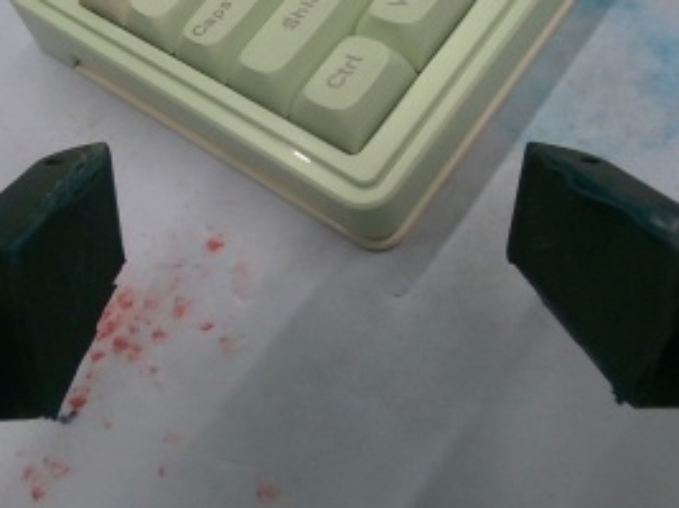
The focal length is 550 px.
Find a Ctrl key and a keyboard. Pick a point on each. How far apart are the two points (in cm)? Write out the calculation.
Ctrl key: pixel (357, 87), depth ≈ 11.0 cm
Keyboard: pixel (321, 36), depth ≈ 11.9 cm
Gap across the image ≈ 1.5 cm
Depth gap = 11.9 − 11.0 = 0.9 cm
Distance = √(gap across the image² + depth gap²) = √(1.5² + 0.9²) = 1.7 cm
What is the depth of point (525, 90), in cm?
13.0
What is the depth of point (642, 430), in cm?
9.7
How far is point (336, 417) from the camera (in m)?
0.114
